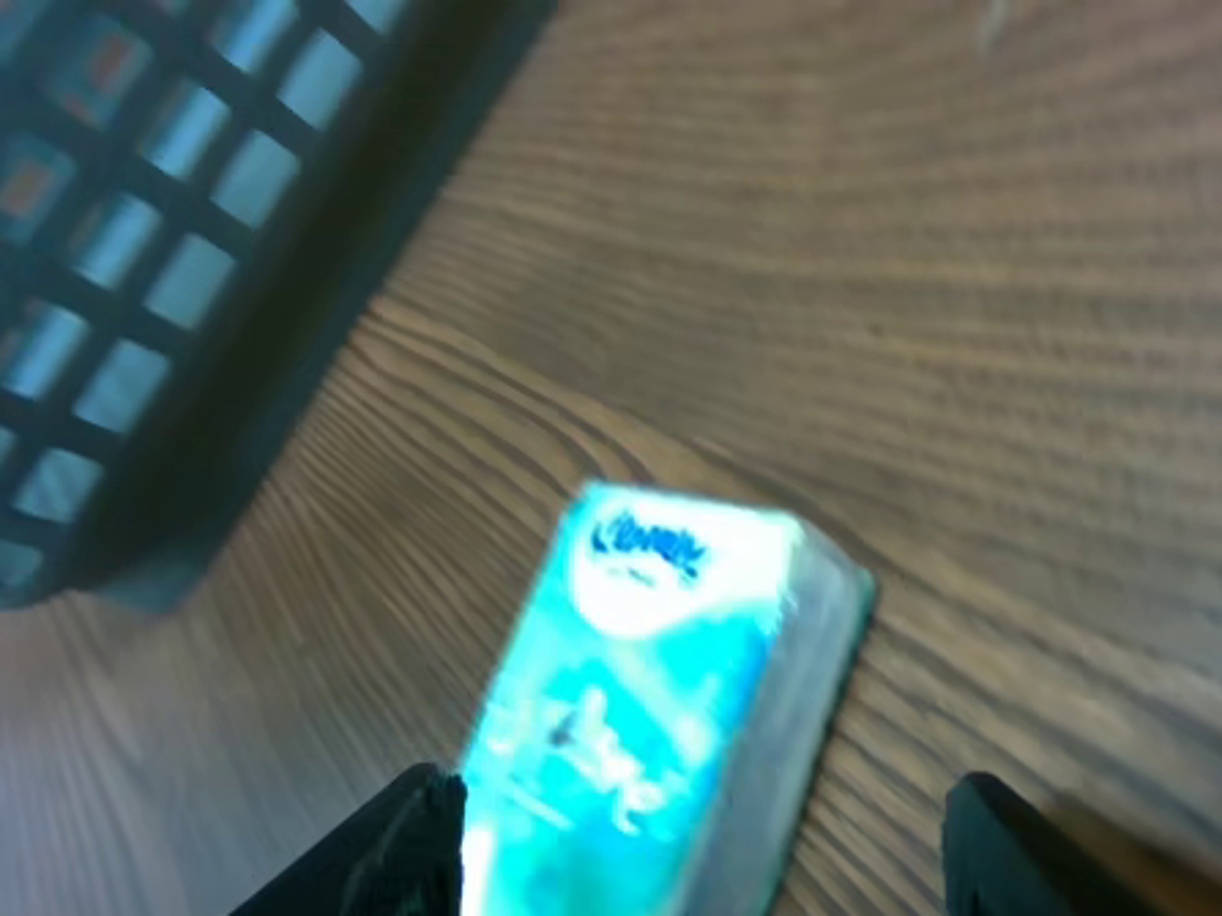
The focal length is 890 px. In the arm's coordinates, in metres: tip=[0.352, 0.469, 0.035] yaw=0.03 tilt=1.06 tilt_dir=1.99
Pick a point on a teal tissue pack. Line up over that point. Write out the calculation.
Teal tissue pack: at (693, 619)
Spot straight below the gripper: (889, 855)
Error right in the image: about -0.016 m
Error up in the image: about 0.030 m
Image right, in the arm's axes = (cos(yaw), sin(yaw)) = (cos(0.03), sin(0.03)) = (1.000, 0.030)
Image up, in the arm's axes = (-sin(yaw), cos(yaw)) = (-0.030, 1.000)
Move = error right * image right + error up * image up = -0.016 * (1.000, 0.030) + 0.030 * (-0.030, 1.000) = (-0.017, 0.030) m
New position = tip + move = (0.352, 0.469) + (-0.017, 0.030) = (0.335, 0.499) m
Distance to move = sqrt((-0.017)^2 + 0.030^2) = 0.034 m
Lined up to begin with (within 0.02 m)? 0.034 >= 0.02, so no
